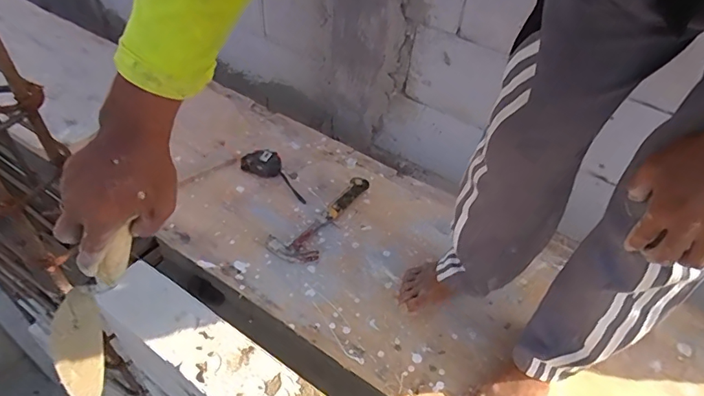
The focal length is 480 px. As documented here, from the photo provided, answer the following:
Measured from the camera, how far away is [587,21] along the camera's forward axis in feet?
1.506

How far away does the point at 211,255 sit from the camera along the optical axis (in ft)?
3.166

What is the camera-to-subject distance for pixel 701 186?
1.430 feet

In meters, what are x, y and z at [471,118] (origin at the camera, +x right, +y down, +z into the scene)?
(0.289, -0.192, 1.167)

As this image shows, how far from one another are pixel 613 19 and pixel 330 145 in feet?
2.862

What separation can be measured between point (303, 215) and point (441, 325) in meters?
0.377

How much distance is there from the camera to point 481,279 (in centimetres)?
81.4

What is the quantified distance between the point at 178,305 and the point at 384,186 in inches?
26.43

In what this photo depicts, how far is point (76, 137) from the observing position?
1.212 metres

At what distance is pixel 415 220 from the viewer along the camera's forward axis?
1083mm

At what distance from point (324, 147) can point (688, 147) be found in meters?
0.892

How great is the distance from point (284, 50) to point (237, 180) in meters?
0.452

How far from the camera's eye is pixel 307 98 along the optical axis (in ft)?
4.805

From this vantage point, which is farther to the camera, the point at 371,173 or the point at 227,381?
the point at 371,173

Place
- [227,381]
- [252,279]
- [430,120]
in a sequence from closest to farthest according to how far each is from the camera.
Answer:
[227,381] → [252,279] → [430,120]

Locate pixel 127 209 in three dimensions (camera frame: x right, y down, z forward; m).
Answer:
(-0.184, 0.010, 0.396)

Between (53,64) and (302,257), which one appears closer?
(302,257)

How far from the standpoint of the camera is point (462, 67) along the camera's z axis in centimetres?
111.5

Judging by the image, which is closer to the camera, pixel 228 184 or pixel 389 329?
pixel 389 329

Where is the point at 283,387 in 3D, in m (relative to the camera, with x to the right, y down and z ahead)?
(-0.075, 0.205, 0.522)

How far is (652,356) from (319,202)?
719mm

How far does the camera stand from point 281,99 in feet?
4.800

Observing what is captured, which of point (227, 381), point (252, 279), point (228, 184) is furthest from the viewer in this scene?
point (228, 184)
